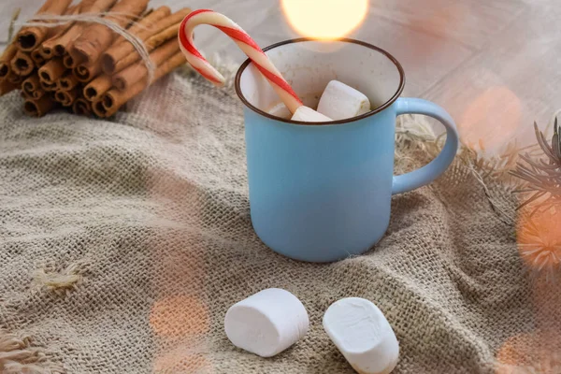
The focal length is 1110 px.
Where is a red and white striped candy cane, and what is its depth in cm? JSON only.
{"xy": [240, 43], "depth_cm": 51.7}
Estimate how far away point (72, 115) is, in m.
0.650
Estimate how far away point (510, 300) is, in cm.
51.4
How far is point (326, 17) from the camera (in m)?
0.774
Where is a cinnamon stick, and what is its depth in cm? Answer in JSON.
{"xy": [151, 42], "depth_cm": 66.9}
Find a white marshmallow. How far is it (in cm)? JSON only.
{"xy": [266, 322], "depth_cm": 48.3}
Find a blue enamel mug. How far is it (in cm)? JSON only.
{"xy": [333, 156], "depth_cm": 49.9}
